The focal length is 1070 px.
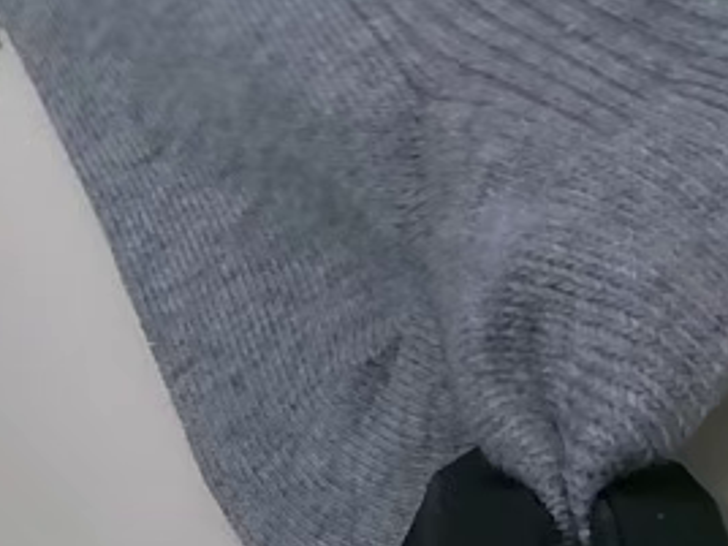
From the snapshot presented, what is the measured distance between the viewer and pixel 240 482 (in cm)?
10.7

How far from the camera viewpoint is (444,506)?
0.076 m

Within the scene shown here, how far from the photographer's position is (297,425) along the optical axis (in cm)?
10.7

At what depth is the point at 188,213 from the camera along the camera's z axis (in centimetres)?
12.1

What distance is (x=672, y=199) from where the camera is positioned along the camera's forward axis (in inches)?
3.49

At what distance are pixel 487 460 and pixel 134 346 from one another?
0.048 m

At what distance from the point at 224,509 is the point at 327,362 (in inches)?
0.71

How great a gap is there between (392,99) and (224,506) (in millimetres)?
45

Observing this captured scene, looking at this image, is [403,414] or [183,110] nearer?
[403,414]

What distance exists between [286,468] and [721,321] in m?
0.045

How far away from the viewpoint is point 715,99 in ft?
0.299

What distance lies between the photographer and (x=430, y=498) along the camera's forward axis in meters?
0.078

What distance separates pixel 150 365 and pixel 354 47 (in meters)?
0.041

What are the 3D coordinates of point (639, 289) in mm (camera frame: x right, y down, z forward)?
(23, 1, 85)

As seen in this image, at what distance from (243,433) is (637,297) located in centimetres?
4.4

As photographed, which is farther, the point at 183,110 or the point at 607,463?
the point at 183,110

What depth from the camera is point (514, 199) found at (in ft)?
0.314

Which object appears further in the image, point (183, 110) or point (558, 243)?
point (183, 110)

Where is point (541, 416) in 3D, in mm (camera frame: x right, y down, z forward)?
(14, 12, 83)

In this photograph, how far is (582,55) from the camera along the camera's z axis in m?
0.100

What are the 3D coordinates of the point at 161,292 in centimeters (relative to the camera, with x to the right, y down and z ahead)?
(-2.2, 0.2, 11.8)
